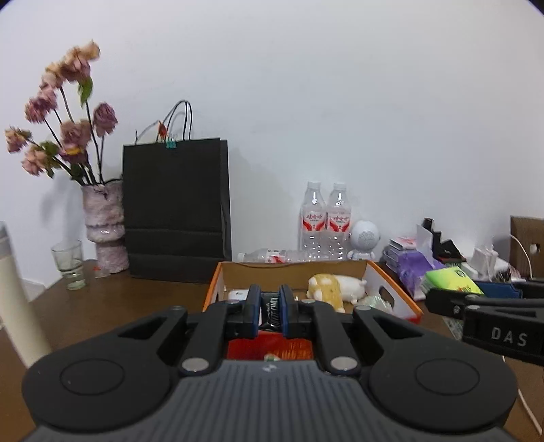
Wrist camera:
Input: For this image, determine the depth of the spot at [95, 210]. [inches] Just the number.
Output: 20.3
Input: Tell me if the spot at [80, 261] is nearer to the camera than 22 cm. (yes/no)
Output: No.
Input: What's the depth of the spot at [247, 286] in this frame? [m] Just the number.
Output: 0.528
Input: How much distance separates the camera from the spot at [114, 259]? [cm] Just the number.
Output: 57.1
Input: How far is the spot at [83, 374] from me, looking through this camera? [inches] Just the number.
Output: 1.7
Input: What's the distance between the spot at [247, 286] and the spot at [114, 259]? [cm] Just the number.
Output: 36.6
